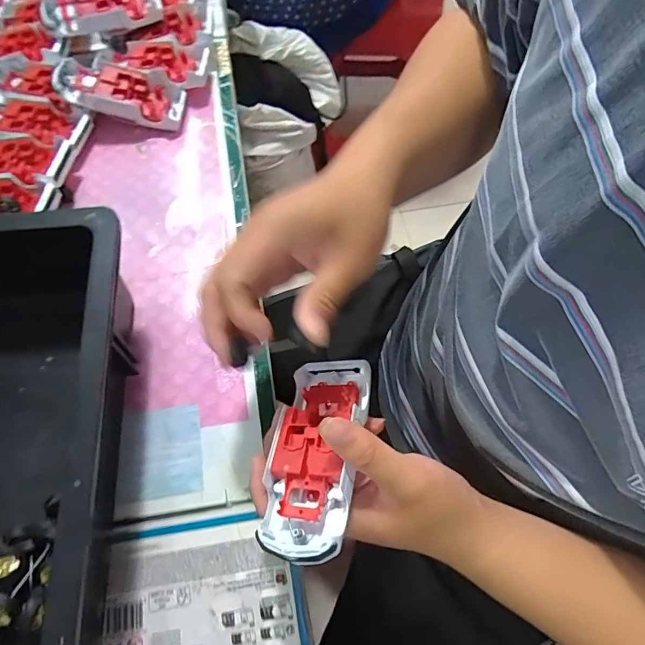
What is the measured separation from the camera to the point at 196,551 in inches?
11.60

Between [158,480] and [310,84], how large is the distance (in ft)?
3.09

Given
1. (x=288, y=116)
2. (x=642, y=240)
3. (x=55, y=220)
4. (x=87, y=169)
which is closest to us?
(x=642, y=240)

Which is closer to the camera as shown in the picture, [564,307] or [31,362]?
[564,307]

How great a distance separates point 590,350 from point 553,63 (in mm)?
151

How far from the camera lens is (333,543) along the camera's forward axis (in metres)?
0.22

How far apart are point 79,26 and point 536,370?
1.917ft

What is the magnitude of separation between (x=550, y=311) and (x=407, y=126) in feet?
0.54

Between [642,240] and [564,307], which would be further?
[564,307]

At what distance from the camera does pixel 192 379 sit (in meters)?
0.35

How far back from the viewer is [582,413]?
0.26m

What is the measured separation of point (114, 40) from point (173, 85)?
109mm

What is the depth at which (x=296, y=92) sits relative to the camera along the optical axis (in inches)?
37.78

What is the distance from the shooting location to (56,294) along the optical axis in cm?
36.9

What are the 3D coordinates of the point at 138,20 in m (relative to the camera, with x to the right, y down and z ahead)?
(-0.214, -0.346, 0.491)

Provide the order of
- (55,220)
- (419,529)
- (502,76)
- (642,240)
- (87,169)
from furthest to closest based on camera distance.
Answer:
1. (87,169)
2. (502,76)
3. (55,220)
4. (419,529)
5. (642,240)

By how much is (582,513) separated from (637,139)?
0.22 m

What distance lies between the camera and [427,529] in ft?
0.79

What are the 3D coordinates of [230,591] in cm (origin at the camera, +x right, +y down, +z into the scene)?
(-6.6, 19.1, 28.4)

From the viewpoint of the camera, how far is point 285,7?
36.86 inches

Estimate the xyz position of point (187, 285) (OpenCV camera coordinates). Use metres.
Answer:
(-0.126, -0.033, 0.387)

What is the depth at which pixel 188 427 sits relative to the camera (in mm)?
332

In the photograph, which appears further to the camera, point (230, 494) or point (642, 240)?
point (230, 494)
